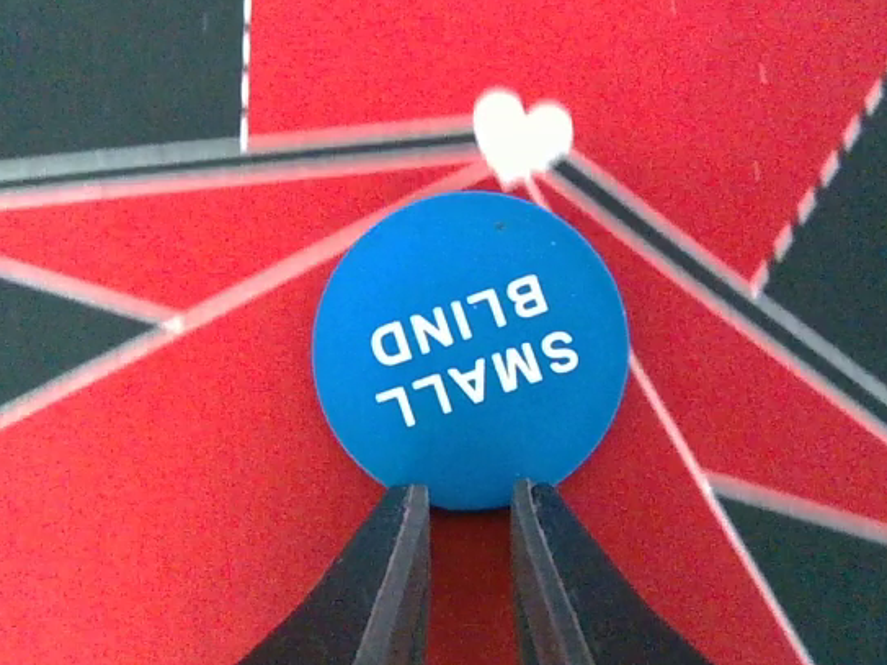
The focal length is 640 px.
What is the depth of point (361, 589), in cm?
6.2
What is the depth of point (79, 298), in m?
0.102
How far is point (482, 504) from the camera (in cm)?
9.2
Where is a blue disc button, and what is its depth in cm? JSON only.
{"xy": [469, 339], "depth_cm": 9.4}
